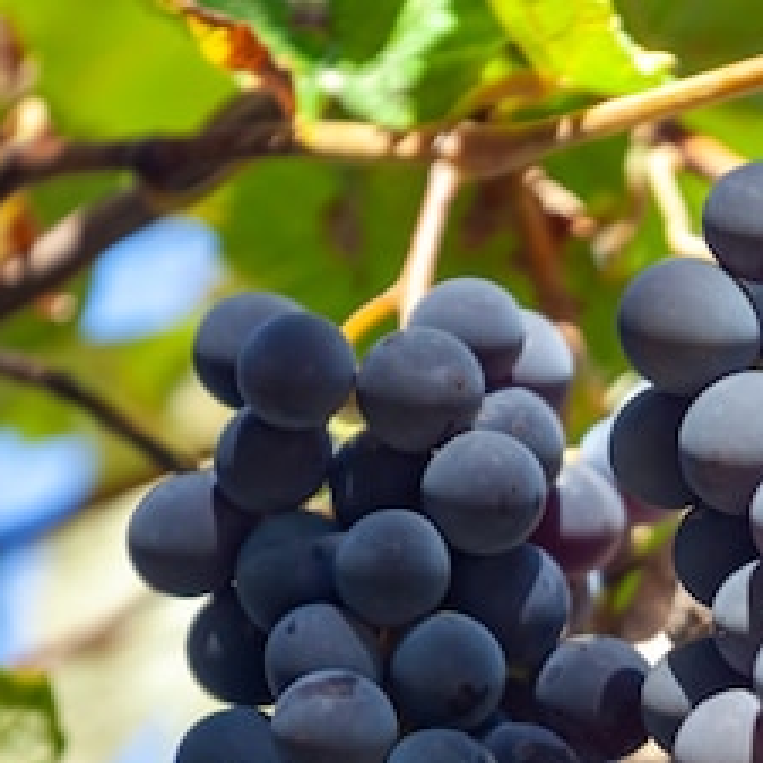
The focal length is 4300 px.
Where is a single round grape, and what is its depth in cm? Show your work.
Position in the image: (686, 323)
Edges: (618, 300), (757, 350)
Apparent span = sqrt((757 - 618)^2 + (350 - 300)^2) = 148 px
Physical span ≈ 1.9 cm
Distance from the camera = focal length * physical span / apparent span = 4300 * 1.9 / 148 = 55.2 cm
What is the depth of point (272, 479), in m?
0.591
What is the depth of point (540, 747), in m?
0.571
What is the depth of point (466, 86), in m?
0.657
